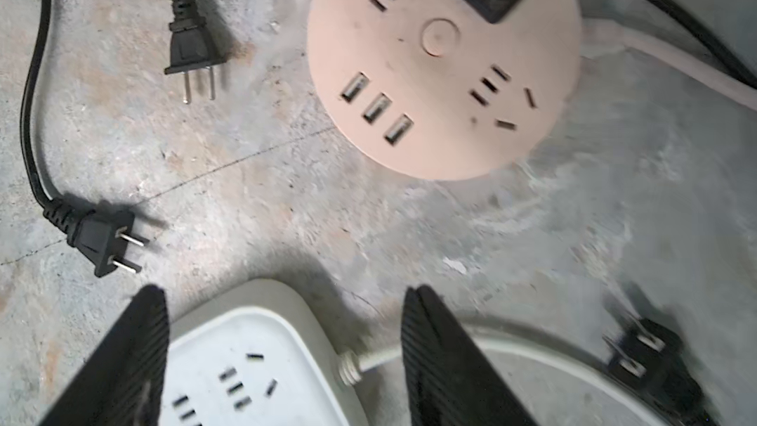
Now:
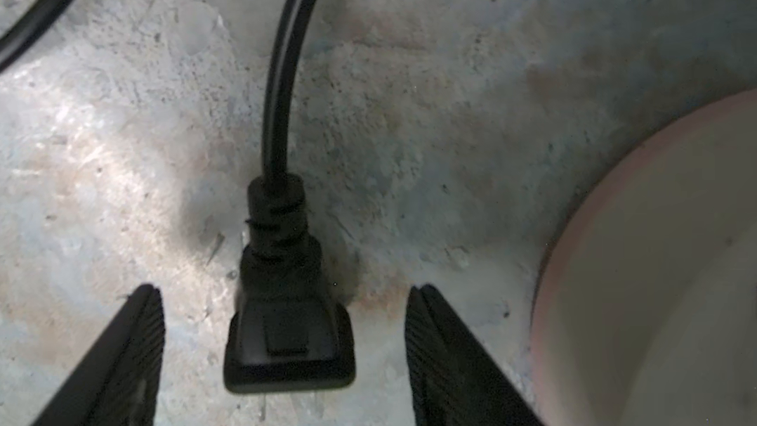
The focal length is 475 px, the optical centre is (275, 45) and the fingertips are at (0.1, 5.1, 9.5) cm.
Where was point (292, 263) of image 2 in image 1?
[188, 15]
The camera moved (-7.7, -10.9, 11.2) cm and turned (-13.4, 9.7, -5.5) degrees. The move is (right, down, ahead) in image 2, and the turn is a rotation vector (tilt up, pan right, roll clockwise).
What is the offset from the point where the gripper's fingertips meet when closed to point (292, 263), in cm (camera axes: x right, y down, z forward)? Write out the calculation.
Match in image 1: (188, 15)
Lens distortion: small
Corrected for the turn = (188, 15) rotated by (13.4, -9.7, 5.5) degrees = (104, -118)
Shift in y = -118 − 263 = -381 px
Pixels from centre = -118 − 45 = -163 px
Depth = (focal length × move down − pixels from centre × move ahead) / shift = (475 × (-10.9) − (-163) × 11.2) / (-381) = (-5177.5 − (-1825.6)) / (-381) = -3351.9 / (-381) = 8.8 cm
Right of the camera ≈ 0.3 cm
Down from the camera ≈ 3.8 cm
Offset = (right, down, depth) − fingertips = (0.3, 3.8, 8.8) − (0.1, 5.1, 9.5) = (0.2, -1.3, -0.7) cm
Between the fingers? maybe
